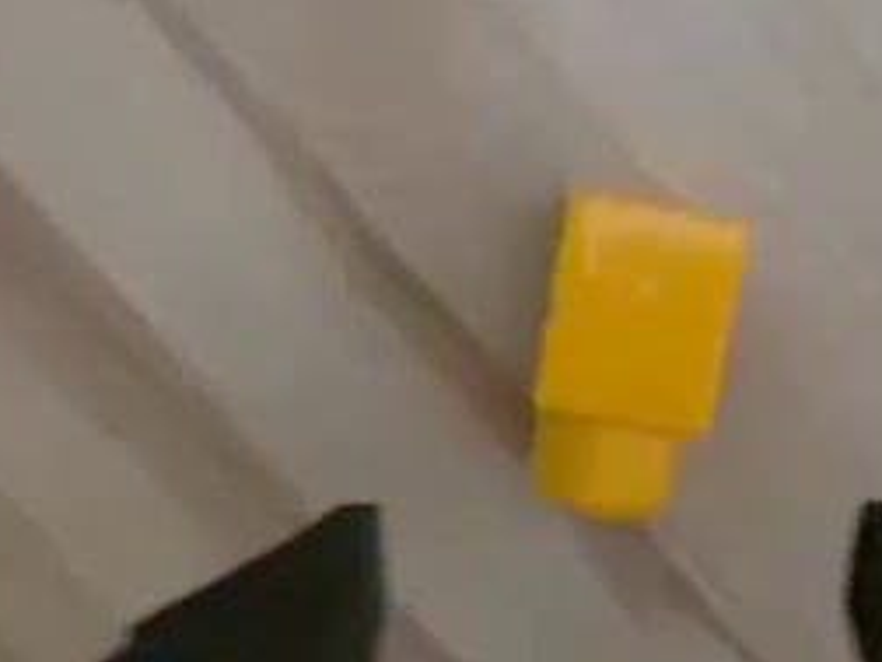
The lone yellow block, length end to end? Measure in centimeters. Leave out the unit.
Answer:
6.1
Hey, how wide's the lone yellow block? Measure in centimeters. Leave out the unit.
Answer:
3.4
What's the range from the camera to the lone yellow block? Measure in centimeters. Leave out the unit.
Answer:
20.3
